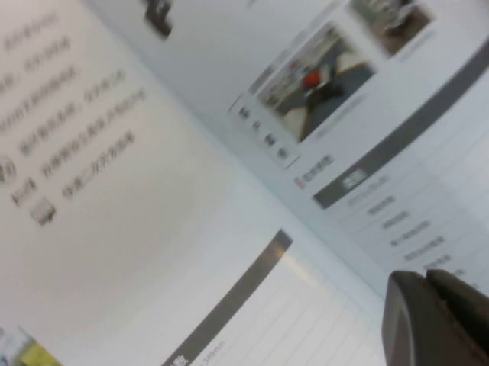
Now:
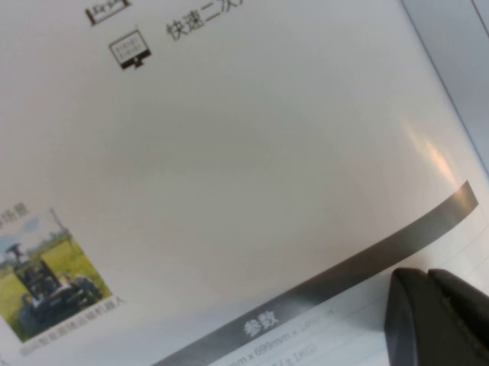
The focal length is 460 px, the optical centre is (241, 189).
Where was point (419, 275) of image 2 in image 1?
on the gripper
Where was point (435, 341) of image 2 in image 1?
on the gripper
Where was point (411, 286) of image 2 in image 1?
on the gripper
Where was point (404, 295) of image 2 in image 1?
on the gripper
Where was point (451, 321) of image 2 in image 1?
on the gripper
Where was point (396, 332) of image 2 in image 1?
on the gripper
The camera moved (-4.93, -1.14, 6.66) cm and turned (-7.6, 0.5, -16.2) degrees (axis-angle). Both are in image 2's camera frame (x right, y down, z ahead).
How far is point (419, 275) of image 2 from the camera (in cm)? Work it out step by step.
In image 1: it moves with the camera, so can't triangulate
Depth by eye ≈ 10.7 cm
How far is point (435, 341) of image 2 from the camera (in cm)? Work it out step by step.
In image 1: it moves with the camera, so can't triangulate
Depth by eye ≈ 8.0 cm
